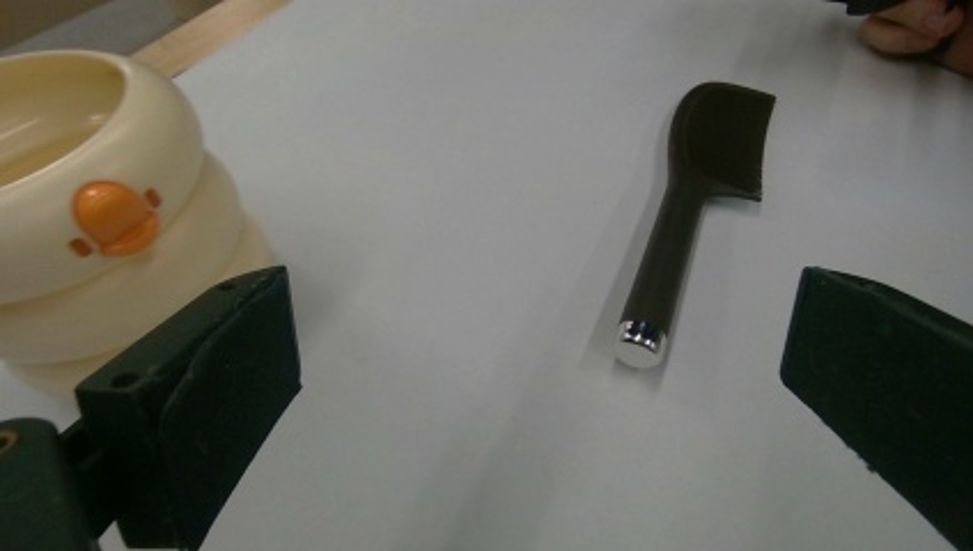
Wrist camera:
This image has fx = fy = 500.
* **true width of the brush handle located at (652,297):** 1.8 centimeters
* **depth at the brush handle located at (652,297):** 19.9 centimeters
